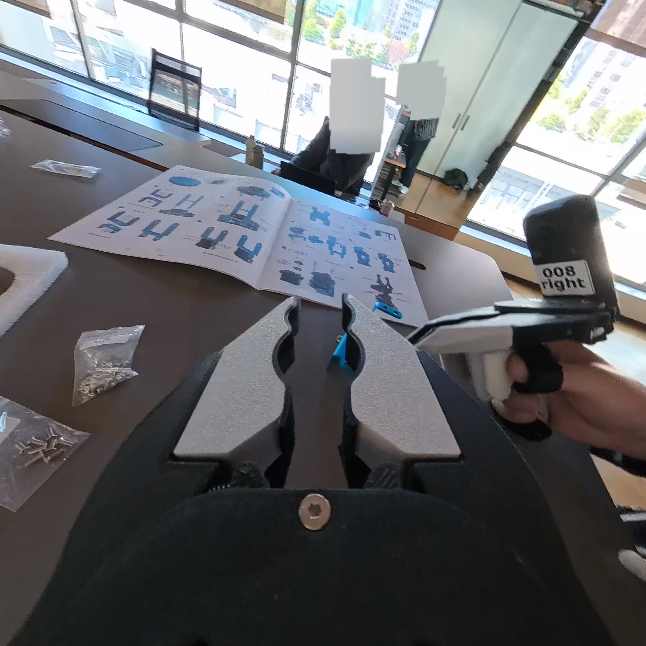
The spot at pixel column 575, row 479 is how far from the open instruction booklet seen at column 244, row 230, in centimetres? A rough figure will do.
They're about 42 centimetres apart.

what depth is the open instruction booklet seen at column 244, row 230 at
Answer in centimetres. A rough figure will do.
The depth is 35 centimetres.

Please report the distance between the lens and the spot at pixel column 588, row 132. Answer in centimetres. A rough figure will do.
Roughly 253 centimetres.

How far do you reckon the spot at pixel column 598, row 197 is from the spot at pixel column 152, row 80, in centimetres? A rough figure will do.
Looks like 429 centimetres.

